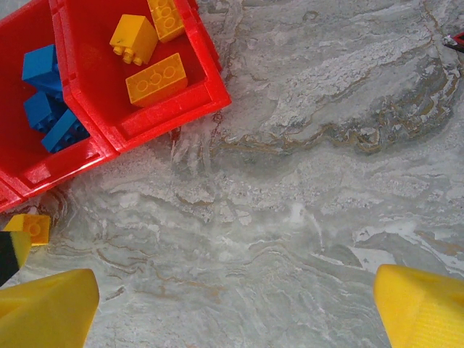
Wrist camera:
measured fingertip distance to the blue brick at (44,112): 31.9 centimetres
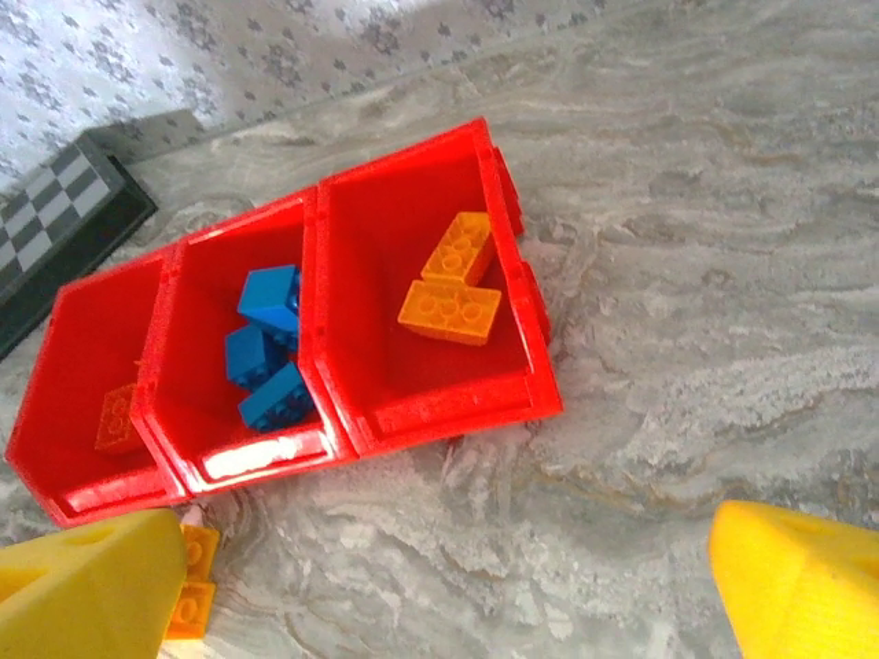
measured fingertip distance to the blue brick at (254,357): 30.8 centimetres
